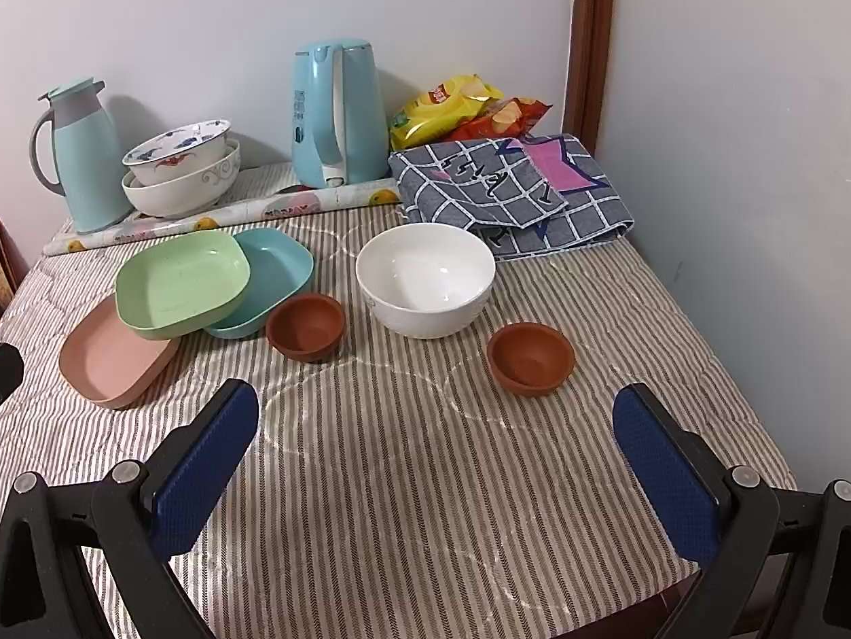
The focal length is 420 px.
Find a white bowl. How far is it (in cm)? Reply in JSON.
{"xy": [426, 277], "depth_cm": 40.6}
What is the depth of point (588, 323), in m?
0.386
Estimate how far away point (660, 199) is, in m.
0.574
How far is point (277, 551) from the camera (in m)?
0.218
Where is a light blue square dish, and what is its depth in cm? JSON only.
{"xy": [282, 265], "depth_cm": 43.7}
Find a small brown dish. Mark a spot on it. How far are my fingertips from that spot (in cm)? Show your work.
Where the fingertips would meet: at (439, 379), depth ≈ 12.9 cm
Small brown dish: at (531, 357), depth ≈ 34.6 cm
Forward = object depth − fingertip depth = 34.6 − 12.9 = 21.7 cm
Right of the fingertips ≈ 8.0 cm
Down from the fingertips ≈ 4.3 cm
Total distance = √(forward² + right² + down²) = √(21.7² + 8.0² + 4.3²) = 23.5 cm
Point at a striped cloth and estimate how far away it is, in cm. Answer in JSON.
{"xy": [407, 514], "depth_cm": 24.8}
